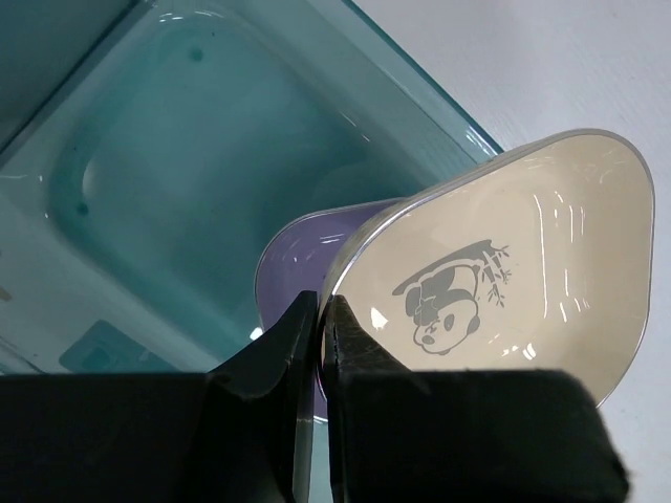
The bin at column 210, row 157 has a depth from the camera of 272 mm.
Taking depth into account, the surface at column 44, row 238 and the cream plate at column 503, row 262 are 289 mm apart.
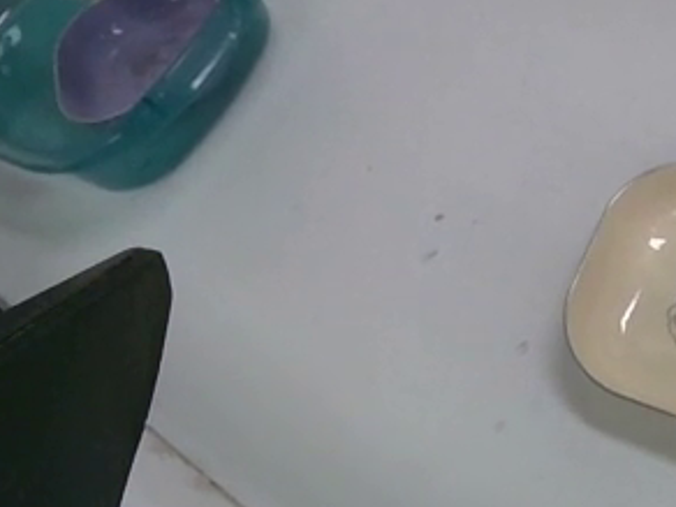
The surface at column 350, row 281 has a depth from the camera of 588 mm.
Taking depth into account, the surface at column 579, row 184 and the countertop at column 480, row 1 are 187 mm apart.
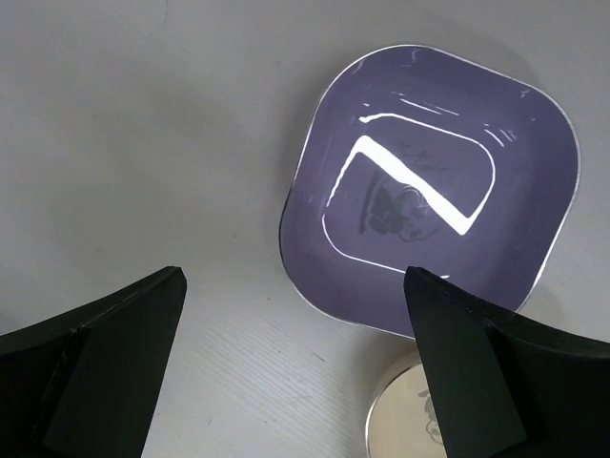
The small purple rounded-square dish at column 434, row 181 has a depth from the camera of 221 mm.
Taking depth into account, the small purple rounded-square dish at column 434, row 181 and the surface at column 365, row 141 are 48 mm apart.
